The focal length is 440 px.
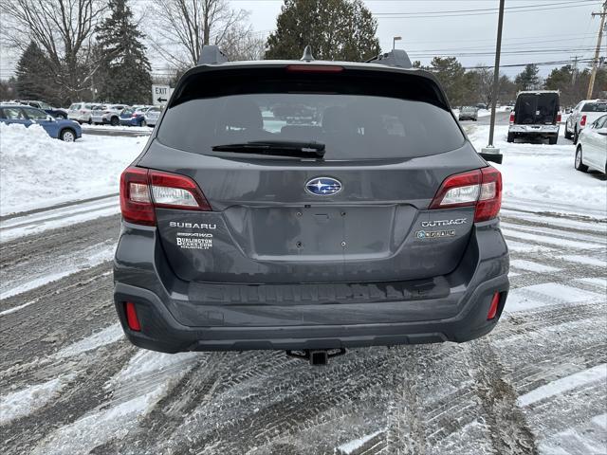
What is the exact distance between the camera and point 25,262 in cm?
501

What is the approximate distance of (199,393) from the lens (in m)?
2.58

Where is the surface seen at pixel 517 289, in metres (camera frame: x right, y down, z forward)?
(2.06, 0.60, 4.23)

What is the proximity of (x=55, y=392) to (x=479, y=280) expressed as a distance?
2.50 metres

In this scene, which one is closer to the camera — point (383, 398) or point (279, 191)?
point (279, 191)

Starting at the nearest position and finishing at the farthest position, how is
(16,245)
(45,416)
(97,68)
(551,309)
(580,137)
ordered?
(45,416) < (551,309) < (16,245) < (580,137) < (97,68)

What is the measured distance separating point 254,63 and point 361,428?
205 centimetres

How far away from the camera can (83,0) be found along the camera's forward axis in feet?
147

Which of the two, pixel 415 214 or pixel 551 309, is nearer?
pixel 415 214

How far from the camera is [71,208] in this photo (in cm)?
804

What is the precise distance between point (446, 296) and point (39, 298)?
362cm

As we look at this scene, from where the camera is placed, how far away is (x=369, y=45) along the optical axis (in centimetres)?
3688

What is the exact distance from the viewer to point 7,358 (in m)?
3.00

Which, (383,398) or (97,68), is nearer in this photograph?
(383,398)

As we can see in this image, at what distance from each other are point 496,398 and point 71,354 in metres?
2.78

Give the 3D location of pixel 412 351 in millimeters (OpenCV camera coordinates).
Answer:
(758, 864, 3072)

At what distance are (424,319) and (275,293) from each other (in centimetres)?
73

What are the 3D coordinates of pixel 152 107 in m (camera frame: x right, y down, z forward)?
(-13.46, -10.68, 39.16)

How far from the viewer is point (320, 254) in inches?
82.9

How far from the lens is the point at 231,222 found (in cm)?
208

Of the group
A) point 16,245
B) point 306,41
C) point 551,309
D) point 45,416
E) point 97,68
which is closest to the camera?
point 45,416

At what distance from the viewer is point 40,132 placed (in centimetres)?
1257

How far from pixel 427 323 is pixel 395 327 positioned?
16 centimetres
